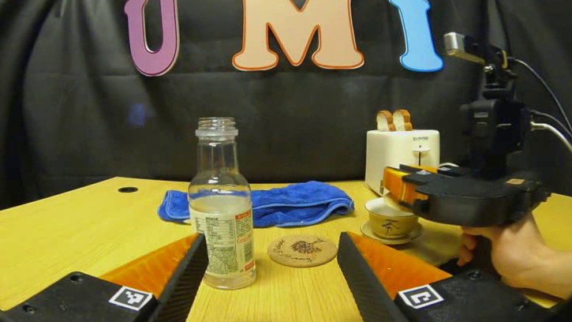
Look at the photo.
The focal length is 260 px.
Does the surface at (190,198) or the surface at (334,102) sit farther from the camera? The surface at (334,102)
From the camera, how far is the surface at (173,289)? ~88 mm
Is the surface at (221,316) at a shallower depth than the surface at (122,247)? (Y/N) Y
Can you estimate how far the surface at (221,316) is from the surface at (190,198)? ~136 mm
Based on this photo, what's the distance between the surface at (334,102) and the surface at (317,264)? ~538 mm
How far does the surface at (173,289) sit from the surface at (174,166)? ~690 mm
Report the depth value at the surface at (174,166). ~713 mm
What's the camera depth reading for the surface at (317,264)? ~291 mm
